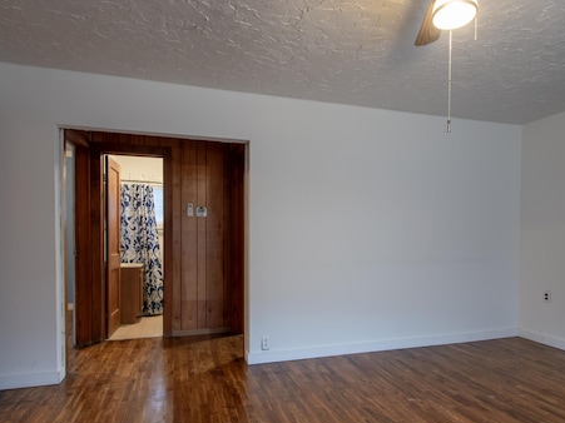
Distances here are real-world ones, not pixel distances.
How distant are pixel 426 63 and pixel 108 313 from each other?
13.7 ft

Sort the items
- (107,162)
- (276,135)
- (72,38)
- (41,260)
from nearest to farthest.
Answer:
(72,38) < (41,260) < (276,135) < (107,162)

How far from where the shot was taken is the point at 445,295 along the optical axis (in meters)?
3.87

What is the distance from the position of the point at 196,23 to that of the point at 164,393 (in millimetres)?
2652

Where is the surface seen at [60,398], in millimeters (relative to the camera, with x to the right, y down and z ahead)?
(-1665, 1413, 2606)

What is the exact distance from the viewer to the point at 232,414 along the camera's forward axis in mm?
2361

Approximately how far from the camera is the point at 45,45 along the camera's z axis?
99.6 inches

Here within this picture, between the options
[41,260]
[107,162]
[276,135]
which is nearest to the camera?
[41,260]

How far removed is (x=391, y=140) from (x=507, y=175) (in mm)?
1648

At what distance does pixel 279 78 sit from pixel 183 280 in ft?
8.73

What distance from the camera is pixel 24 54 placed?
2.67 meters

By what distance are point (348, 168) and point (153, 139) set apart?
229 cm

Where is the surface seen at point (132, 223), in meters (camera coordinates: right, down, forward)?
(-2.35, 0.20, 5.54)

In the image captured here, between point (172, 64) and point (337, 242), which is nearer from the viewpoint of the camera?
point (172, 64)

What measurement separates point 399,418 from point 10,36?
144 inches

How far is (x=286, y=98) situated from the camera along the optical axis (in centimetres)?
343

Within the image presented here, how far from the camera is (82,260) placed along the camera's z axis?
383 centimetres

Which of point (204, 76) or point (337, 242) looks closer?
point (204, 76)

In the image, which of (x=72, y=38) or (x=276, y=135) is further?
(x=276, y=135)

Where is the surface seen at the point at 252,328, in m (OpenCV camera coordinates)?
(-0.28, 1.12, 3.27)

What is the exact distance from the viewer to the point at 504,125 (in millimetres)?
4163

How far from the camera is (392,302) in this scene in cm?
369

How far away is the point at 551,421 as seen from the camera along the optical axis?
7.29 ft
